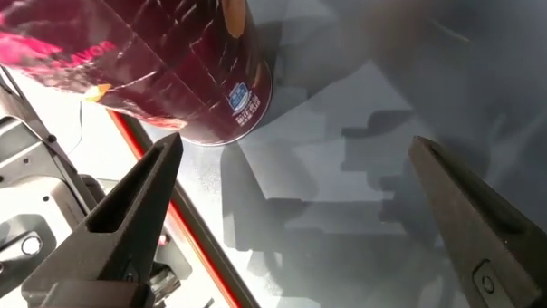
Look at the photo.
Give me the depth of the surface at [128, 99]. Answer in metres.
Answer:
I'd estimate 0.089 metres.
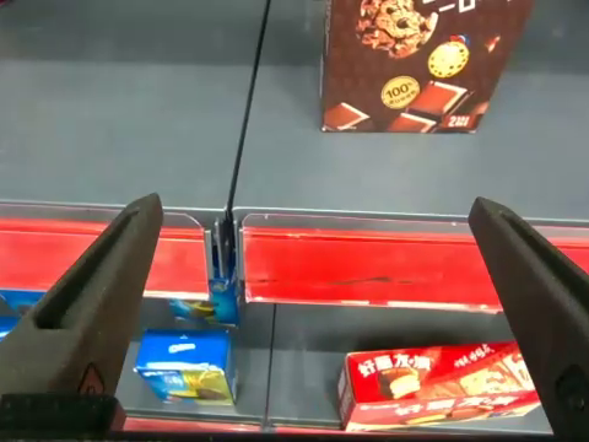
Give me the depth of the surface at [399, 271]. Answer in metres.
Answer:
I'd estimate 0.200 metres.
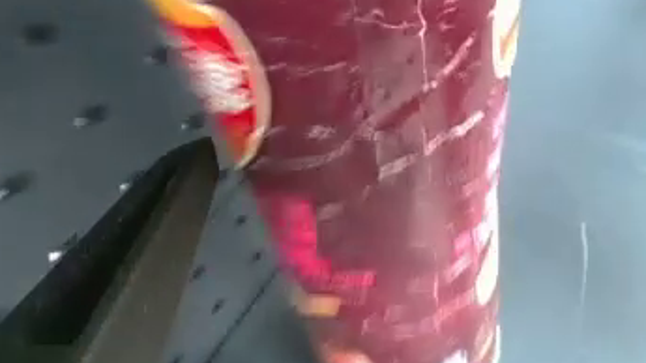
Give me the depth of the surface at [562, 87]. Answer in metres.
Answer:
I'd estimate 0.317 metres.
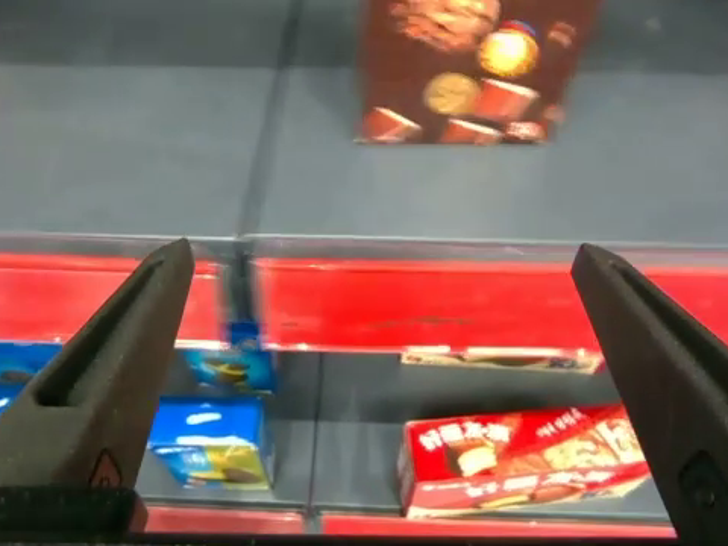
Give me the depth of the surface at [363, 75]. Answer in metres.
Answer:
I'd estimate 0.211 metres.
